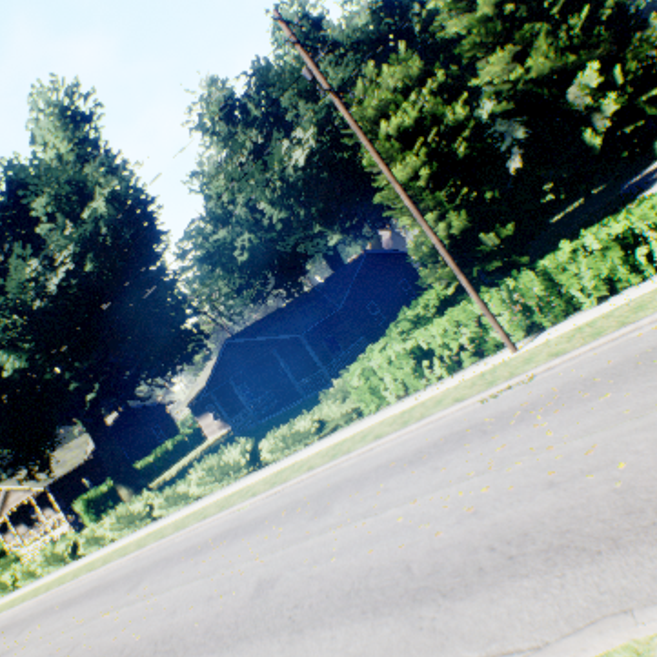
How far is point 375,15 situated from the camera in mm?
67906

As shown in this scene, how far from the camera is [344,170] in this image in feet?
150

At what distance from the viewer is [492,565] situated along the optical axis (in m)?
8.13

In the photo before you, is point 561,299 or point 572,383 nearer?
point 572,383

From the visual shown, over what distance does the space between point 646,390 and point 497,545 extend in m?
3.93

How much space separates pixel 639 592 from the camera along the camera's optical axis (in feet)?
20.7

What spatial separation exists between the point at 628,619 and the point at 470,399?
9.39 metres

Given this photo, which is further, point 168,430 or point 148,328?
point 168,430

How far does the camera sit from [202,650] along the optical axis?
10746 millimetres

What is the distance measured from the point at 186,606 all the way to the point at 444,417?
7.77 m

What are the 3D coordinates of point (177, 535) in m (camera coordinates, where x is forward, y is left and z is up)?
(21.32, 5.67, -7.62)

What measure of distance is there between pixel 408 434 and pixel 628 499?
850cm

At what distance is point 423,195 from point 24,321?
2009 centimetres

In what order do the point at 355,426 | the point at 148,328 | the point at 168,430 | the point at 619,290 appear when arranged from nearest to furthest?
the point at 619,290 < the point at 355,426 < the point at 148,328 < the point at 168,430

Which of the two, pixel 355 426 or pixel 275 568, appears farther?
pixel 355 426

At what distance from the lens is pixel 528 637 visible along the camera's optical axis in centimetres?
653

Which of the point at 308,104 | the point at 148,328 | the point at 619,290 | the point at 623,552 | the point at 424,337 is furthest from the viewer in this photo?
the point at 308,104

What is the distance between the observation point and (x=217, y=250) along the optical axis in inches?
1960

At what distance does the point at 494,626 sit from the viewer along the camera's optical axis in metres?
6.98

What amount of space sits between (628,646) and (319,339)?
34.6m

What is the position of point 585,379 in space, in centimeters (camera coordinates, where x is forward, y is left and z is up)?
(1245, -494, -96)

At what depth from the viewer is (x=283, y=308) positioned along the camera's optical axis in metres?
40.8

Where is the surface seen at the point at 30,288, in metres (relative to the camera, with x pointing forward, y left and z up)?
(25.95, 14.28, 1.91)
